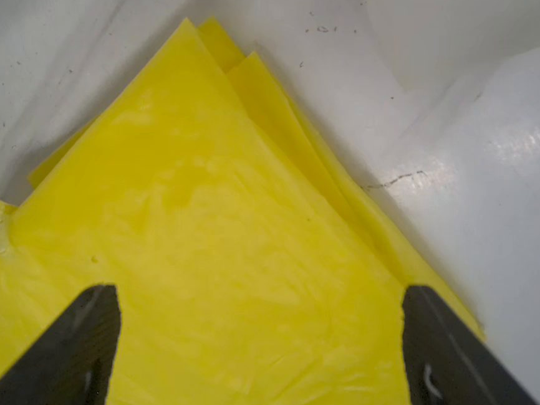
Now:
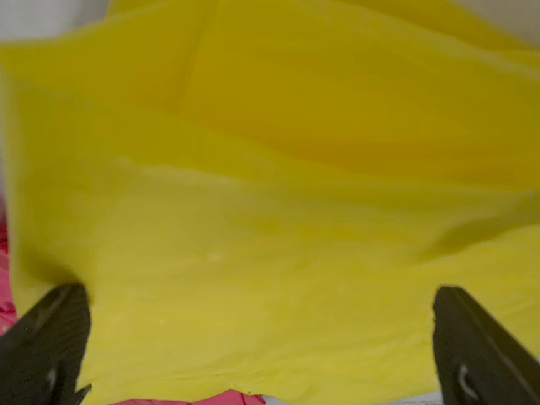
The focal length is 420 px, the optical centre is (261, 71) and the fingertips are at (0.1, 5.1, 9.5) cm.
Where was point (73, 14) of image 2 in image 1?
[54, 20]
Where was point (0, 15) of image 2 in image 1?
out of view
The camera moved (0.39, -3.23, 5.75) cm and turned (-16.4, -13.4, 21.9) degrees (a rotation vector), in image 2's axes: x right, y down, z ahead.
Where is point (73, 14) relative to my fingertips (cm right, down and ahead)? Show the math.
In image 1: (54, 20)
Lens distortion: small
Without the rotation = (54, 20) rotated by (16.4, 13.4, -21.9) degrees = (131, -34)
Parallax in x = 131 - 73 = 58 px
Pixels from centre = 131 - 261 = -130 px
Depth = (focal length * move right - pixels from centre * move ahead) / parallax = (420 * 0.39 - (-130) * 5.75) / 58 = (163.8 - (-747.5)) / 58 = 911.3 / 58 = 15.7 cm
Right of the camera = (x - centre x) * depth / focal length = (73 - 261) * 15.7 / 420 = -7.0 cm
Down from the camera = (y - centre y) * depth / focal length = (14 - 71) * 15.7 / 420 = -2.1 cm
From the fingertips = (right, down, depth) - fingertips = (-7.0, -2.1, 15.7) - (0.1, 5.1, 9.5) = (-7.1, -7.2, 6.2) cm
Between the fingers? no
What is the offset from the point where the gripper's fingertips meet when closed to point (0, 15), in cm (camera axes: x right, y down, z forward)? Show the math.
In image 1: out of view, so can't triangulate
Estimated depth ≈ 17.1 cm
Right of the camera ≈ -10.6 cm
Down from the camera ≈ -2.1 cm
From the fingertips = (right, down, depth) - fingertips = (-10.6, -2.1, 17.1) - (0.1, 5.1, 9.5) = (-10.7, -7.2, 7.6) cm
Between the fingers? no
